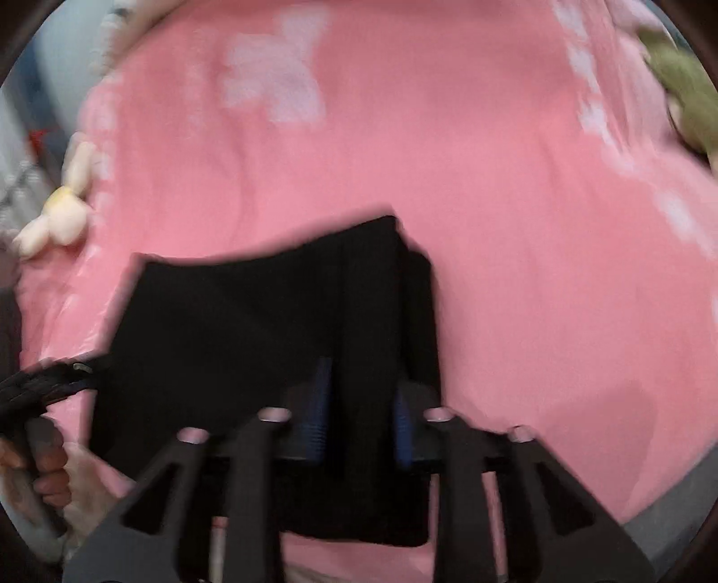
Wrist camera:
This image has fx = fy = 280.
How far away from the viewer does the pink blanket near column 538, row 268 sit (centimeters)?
17.9 centimeters
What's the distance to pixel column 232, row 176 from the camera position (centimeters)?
41.9 centimeters
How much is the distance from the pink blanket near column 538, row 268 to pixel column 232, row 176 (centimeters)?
46.7 centimeters
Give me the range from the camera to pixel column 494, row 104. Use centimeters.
33.1 centimeters
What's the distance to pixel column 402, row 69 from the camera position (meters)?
0.341 meters
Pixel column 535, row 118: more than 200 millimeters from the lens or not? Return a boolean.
True
